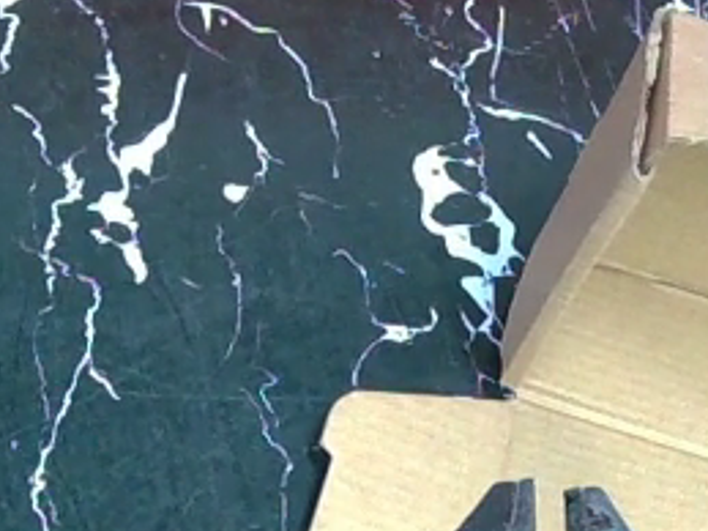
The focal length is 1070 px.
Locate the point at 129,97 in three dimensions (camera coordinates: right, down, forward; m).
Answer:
(-0.059, -0.044, 0.310)

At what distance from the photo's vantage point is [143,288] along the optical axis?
0.28 meters

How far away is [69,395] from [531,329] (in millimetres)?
112

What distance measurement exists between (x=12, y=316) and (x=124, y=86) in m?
0.07

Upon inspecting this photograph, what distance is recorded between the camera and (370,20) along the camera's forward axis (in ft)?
1.09

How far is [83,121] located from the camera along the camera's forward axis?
304mm

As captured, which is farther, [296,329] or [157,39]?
[157,39]

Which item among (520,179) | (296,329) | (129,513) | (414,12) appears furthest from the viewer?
(414,12)

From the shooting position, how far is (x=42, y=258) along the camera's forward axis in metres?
0.29

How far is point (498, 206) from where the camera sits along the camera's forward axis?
311 millimetres

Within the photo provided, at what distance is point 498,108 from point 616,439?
0.354ft

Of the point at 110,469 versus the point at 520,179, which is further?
the point at 520,179

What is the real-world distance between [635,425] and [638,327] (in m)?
0.03

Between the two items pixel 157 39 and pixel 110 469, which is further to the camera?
pixel 157 39

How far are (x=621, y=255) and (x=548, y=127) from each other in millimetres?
50

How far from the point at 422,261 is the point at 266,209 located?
4.4 cm

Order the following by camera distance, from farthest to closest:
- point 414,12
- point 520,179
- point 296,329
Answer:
1. point 414,12
2. point 520,179
3. point 296,329

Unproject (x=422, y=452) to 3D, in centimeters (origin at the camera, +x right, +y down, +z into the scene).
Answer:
(1.7, 4.7, 26.8)

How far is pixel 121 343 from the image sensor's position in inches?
10.95

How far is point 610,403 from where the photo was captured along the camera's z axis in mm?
285

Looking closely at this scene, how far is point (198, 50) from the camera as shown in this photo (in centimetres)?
32.0

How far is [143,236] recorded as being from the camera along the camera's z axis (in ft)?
0.96

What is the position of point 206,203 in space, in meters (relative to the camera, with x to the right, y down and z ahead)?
(-0.038, -0.016, 0.298)
